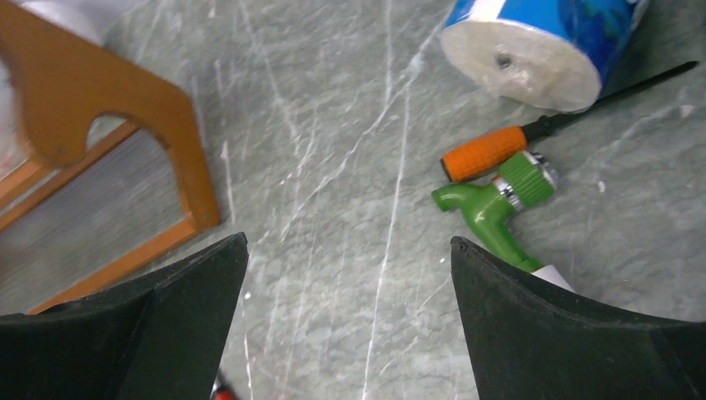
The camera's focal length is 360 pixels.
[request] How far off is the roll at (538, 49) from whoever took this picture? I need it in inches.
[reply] 8.1in
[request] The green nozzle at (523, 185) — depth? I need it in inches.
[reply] 9.9in
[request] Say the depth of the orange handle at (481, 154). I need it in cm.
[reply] 27.6cm
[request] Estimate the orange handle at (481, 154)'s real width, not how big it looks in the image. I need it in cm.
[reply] 2.6cm
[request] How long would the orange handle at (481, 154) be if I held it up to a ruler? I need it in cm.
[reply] 6.4cm
